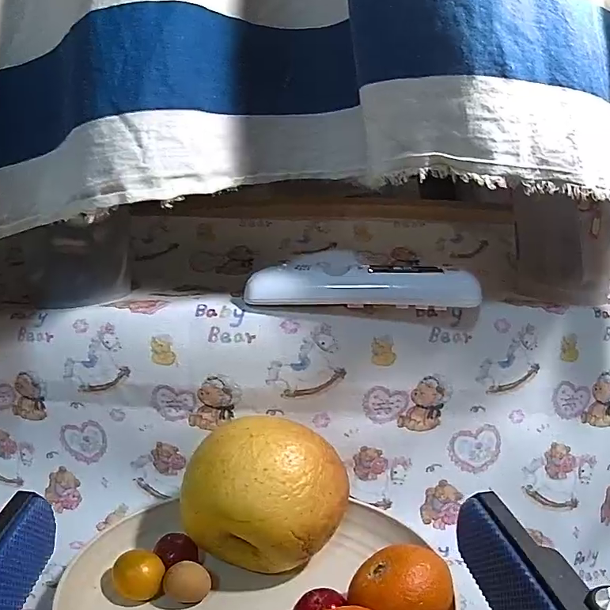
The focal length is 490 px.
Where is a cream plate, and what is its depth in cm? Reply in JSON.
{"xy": [98, 596], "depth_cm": 22.6}
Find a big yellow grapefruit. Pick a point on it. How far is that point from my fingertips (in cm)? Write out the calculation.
Where the fingertips would meet: pixel (261, 487), depth: about 12.9 cm
Big yellow grapefruit: pixel (263, 494), depth: about 22.4 cm
Forward = object depth - fingertip depth = 22.4 - 12.9 = 9.5 cm
Right of the fingertips: about 0.2 cm
Down from the fingertips: about 3.0 cm
Total distance = sqrt(forward^2 + right^2 + down^2) = sqrt(9.5^2 + 0.2^2 + 3.0^2) = 10.0 cm
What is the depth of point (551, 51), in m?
0.176
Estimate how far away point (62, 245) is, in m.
0.303
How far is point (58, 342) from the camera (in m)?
0.300
